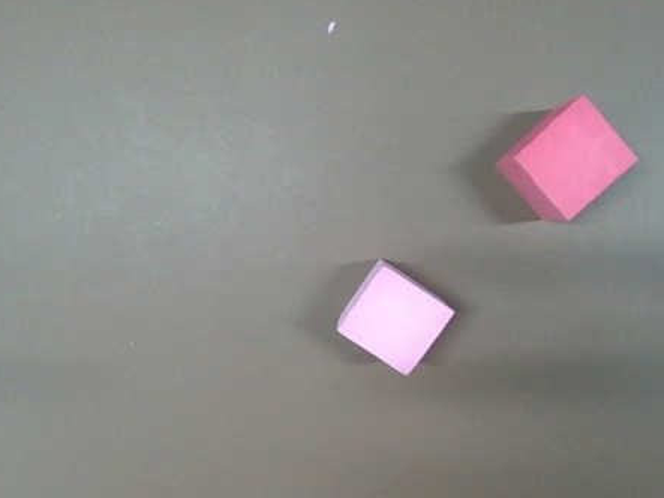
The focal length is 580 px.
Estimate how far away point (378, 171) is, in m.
0.466
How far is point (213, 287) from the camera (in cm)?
49.6
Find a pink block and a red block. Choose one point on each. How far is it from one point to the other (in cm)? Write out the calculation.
Pink block: at (396, 318), depth ≈ 42.9 cm
Red block: at (568, 158), depth ≈ 39.6 cm
Offset across the image ≈ 15.8 cm
Depth offset = 42.9 - 39.6 = 3.3 cm
Total distance = sqrt(offset across the image^2 + depth offset^2) = sqrt(15.8^2 + 3.3^2) = 16.1 cm
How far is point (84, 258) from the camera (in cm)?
50.0
